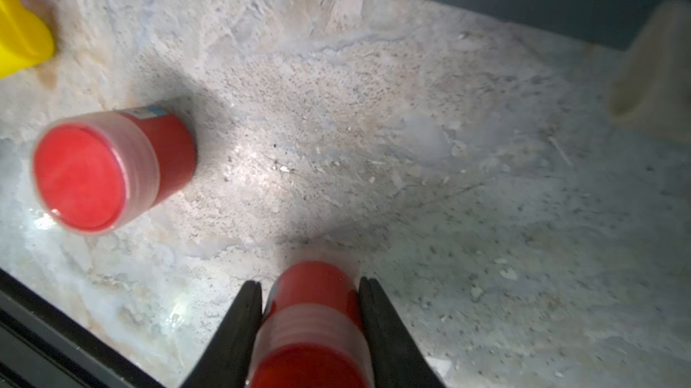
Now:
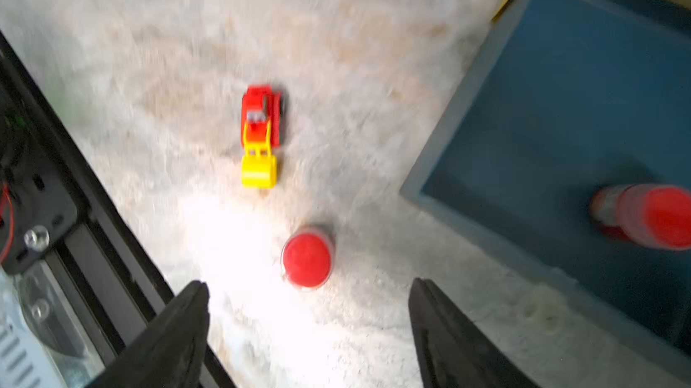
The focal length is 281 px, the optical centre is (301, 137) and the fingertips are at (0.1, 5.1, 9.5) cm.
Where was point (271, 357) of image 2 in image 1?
[158, 318]
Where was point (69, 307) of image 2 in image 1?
out of view
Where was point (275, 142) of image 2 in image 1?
out of view
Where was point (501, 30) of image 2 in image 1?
out of view
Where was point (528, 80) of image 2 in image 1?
out of view
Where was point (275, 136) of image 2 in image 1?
out of view
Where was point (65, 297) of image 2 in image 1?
out of view
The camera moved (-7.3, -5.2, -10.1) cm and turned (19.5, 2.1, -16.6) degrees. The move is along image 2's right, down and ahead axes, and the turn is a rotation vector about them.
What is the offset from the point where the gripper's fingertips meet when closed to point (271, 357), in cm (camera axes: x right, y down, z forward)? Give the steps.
Match in image 1: (158, 318)
Lens distortion: small
Without the rotation = (158, 318) rotated by (-19.5, -2.1, 16.6) degrees = (15, 428)
Disparity in x = 15 - 271 = -256 px
Pixels from centre = 15 - 301 = -286 px
Depth = (focal length × move right - pixels from centre × move ahead) / disparity = (281 × (-7.3) - (-286) × (-10.1)) / (-256) = (-2051.3 - 2888.6) / (-256) = -4939.9 / (-256) = 19.3 cm
Right of the camera ≈ -2.1 cm
Down from the camera ≈ 14.1 cm
From the fingertips = (right, down, depth) - fingertips = (-2.1, 14.1, 19.3) - (0.1, 5.1, 9.5) = (-2.2, 9.0, 9.8) cm
If I closed now, would that point be between the fingertips? no
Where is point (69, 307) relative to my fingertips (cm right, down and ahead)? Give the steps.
Match in image 1: out of view, so can't triangulate
Depth by eye ≈ 21.5 cm
Right of the camera ≈ -17.8 cm
Down from the camera ≈ 12.2 cm
From the fingertips = (right, down, depth) - fingertips = (-17.8, 12.2, 21.5) - (0.1, 5.1, 9.5) = (-17.9, 7.1, 12.0) cm
If I closed now, would that point be between the fingertips? no
